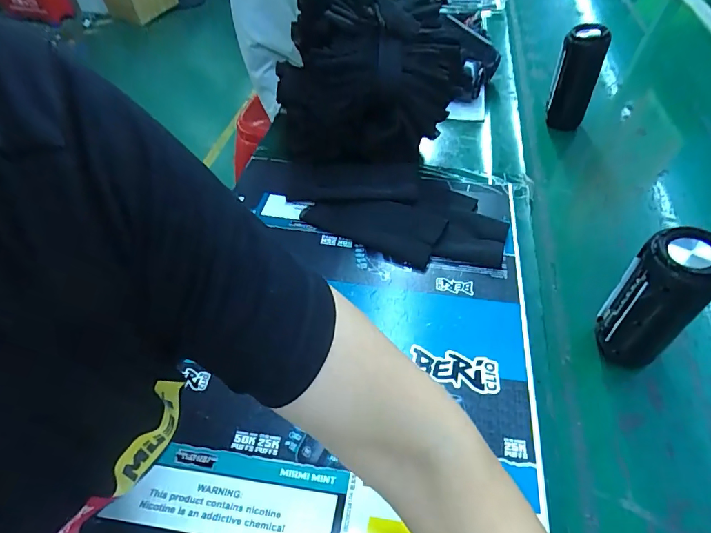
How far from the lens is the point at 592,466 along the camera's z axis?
34.9 centimetres

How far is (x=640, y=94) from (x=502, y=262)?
3.972ft

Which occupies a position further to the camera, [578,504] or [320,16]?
[320,16]

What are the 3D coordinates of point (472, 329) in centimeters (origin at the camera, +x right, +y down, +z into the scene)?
(12.1, 6.5, 42.9)

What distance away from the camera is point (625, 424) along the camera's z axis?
371 millimetres

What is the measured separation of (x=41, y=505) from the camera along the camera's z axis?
0.206 m

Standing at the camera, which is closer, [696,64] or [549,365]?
[549,365]

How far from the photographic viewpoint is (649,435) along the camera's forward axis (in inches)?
14.29

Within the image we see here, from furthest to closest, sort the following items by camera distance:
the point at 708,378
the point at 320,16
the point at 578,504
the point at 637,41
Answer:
1. the point at 637,41
2. the point at 320,16
3. the point at 708,378
4. the point at 578,504

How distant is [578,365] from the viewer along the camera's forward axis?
16.33 inches

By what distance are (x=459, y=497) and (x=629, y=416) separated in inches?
9.57

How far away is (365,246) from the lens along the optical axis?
19.93 inches

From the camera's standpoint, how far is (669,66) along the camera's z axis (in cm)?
122.3

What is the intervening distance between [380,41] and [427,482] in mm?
445

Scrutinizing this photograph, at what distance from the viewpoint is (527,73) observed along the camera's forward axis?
759 millimetres

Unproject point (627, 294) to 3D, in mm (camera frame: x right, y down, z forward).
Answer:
(246, 25, 369)

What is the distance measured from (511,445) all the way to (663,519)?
0.126 meters

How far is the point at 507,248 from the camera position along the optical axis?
0.494 meters

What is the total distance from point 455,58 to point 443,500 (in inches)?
18.52

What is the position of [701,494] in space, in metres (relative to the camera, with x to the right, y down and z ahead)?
(0.287, 0.189, 0.333)

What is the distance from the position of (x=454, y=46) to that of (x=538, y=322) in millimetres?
333

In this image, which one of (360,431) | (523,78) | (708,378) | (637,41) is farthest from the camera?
(637,41)

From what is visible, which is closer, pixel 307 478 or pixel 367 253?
pixel 307 478
